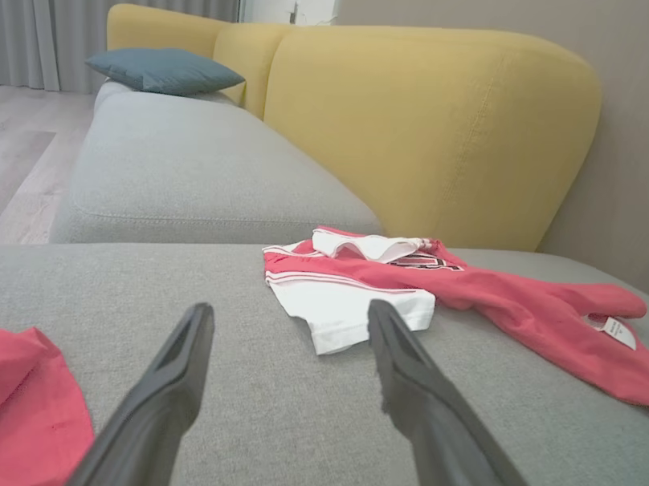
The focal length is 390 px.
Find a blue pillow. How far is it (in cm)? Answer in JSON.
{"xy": [168, 70], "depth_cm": 148.3}
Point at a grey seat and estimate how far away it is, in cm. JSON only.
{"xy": [189, 176], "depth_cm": 65.6}
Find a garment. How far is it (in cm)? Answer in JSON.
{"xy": [553, 315], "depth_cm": 34.4}
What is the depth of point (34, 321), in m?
0.276
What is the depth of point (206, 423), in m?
0.227
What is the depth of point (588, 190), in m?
0.731
